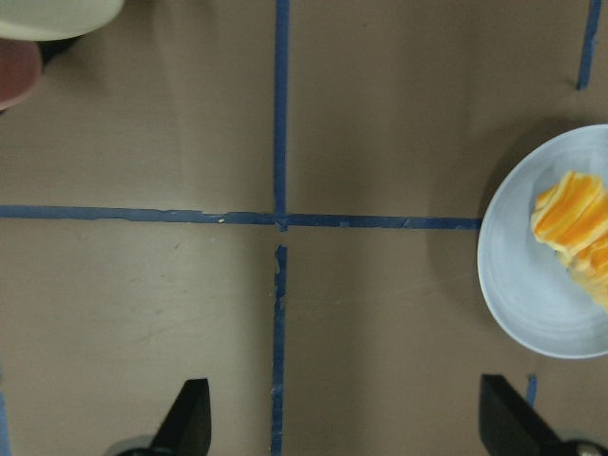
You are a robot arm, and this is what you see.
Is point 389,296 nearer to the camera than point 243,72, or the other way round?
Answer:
point 243,72
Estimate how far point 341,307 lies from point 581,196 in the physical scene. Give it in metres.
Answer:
0.215
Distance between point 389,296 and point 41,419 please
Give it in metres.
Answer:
0.324
